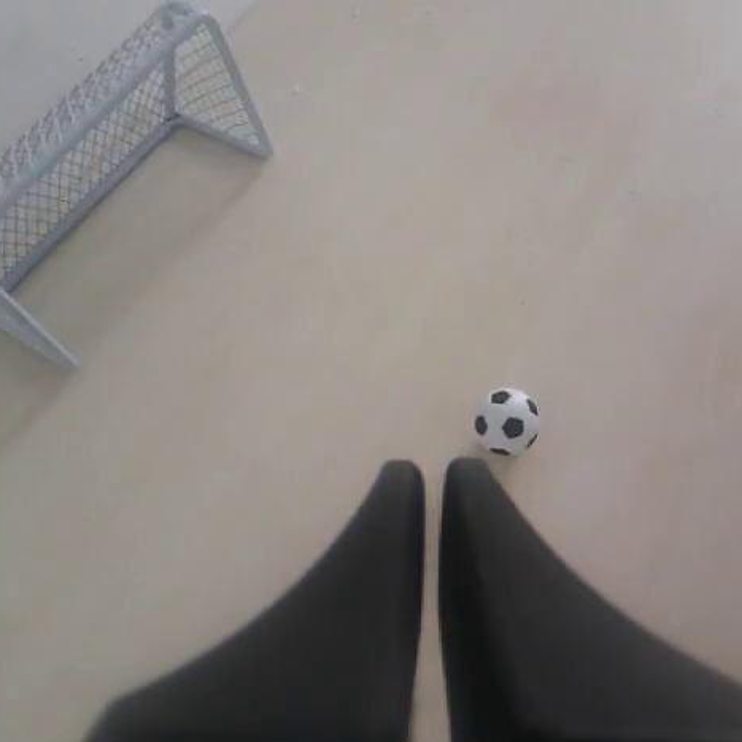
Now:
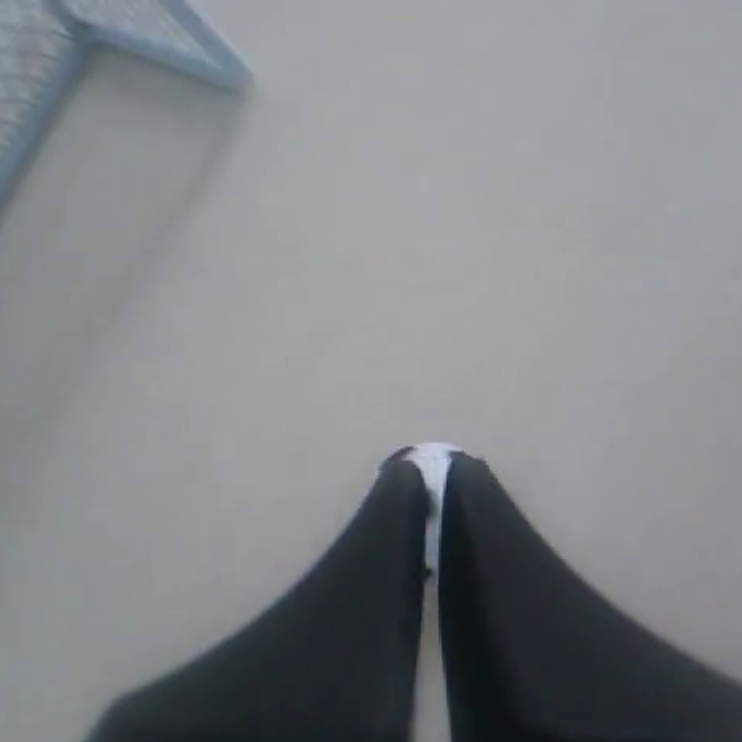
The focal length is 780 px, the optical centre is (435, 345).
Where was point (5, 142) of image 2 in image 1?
[118, 165]
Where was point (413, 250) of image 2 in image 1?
[352, 240]
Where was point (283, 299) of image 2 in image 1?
[281, 258]
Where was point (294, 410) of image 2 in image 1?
[284, 307]
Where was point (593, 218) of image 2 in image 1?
[437, 234]
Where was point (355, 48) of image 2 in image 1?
[329, 148]
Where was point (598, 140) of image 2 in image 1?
[443, 203]
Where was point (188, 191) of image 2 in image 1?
[230, 204]
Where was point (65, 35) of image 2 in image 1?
[164, 118]
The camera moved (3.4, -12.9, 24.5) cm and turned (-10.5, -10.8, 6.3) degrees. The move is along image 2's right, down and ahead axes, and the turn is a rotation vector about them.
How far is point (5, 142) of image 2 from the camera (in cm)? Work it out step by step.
In image 1: (118, 165)
Lens distortion: small
Without the rotation = (118, 165) rotated by (10.5, 10.8, -6.3) degrees = (241, 51)
Disparity in x = 241 - 5 = 236 px
Pixels from centre = 241 - 435 = -194 px
Depth = (focal length · move right - pixels from centre · move ahead) / disparity = (780 · 3.4 - (-194) · 24.5) / 236 = (2652 - (-4753)) / 236 = 7405 / 236 = 31.4 cm
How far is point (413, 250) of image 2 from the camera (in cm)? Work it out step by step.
In image 1: (352, 240)
Lens distortion: small
Without the rotation = (352, 240) rotated by (10.5, 10.8, -6.3) degrees = (480, 92)
Disparity in y = 92 - 250 = -158 px
Pixels from centre = 92 - 345 = -253 px
Depth = (focal length · move down - pixels from centre · move ahead) / disparity = (780 · (-12.9) - (-253) · 24.5) / (-158) = (-10062 - (-6198.5)) / (-158) = -3863.5 / (-158) = 24.5 cm
